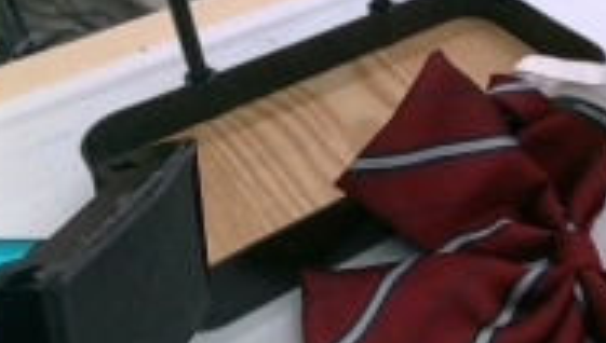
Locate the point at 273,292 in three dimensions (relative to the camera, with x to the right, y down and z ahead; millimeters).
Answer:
(-9, 41, 244)

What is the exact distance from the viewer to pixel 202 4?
1.456 feet

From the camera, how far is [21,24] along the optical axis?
63.09 inches

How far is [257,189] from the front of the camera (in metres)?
0.276

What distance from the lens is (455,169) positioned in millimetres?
235

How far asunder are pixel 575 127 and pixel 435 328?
0.093m

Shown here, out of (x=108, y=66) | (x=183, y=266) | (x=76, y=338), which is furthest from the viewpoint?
(x=108, y=66)

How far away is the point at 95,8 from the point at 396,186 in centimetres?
164.2

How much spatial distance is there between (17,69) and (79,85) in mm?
77

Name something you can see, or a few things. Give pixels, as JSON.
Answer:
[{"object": "striped bow tie", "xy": [481, 244]}]

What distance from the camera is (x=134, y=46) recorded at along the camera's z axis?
415mm

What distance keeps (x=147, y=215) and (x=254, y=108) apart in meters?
0.229

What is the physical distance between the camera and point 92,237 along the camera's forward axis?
7.6 centimetres

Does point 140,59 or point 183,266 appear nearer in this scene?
point 183,266

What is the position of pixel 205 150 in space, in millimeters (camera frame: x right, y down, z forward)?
(-38, -9, 296)

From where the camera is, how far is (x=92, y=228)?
0.256 feet

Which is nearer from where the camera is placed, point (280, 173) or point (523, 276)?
point (523, 276)

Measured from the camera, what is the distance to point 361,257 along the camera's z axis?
25.4 centimetres
